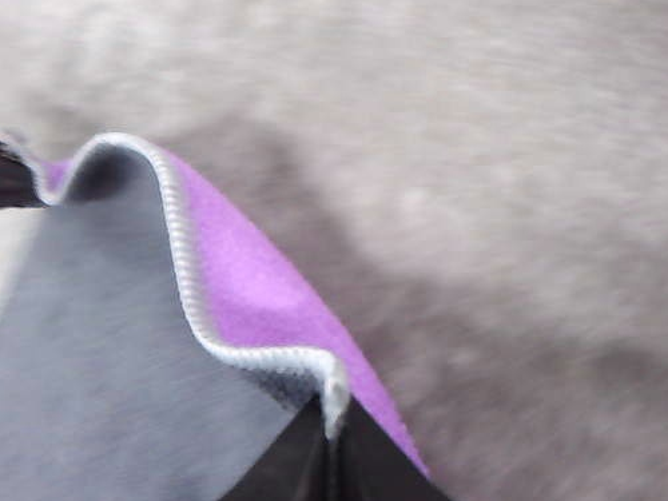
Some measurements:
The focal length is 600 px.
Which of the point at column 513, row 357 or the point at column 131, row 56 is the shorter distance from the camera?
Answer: point at column 513, row 357
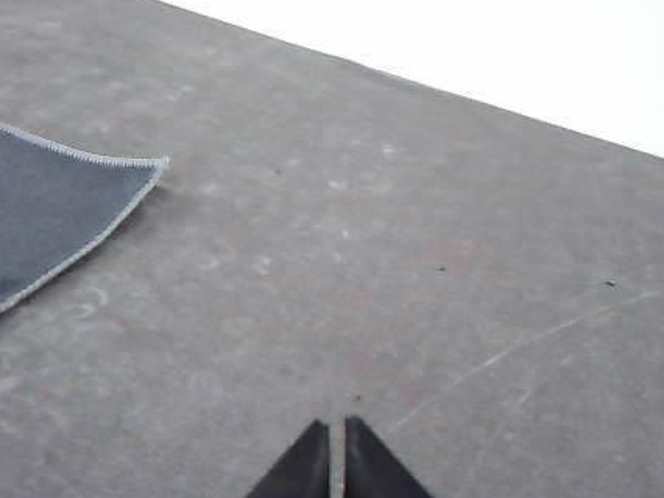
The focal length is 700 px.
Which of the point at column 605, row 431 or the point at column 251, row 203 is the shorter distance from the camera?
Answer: point at column 605, row 431
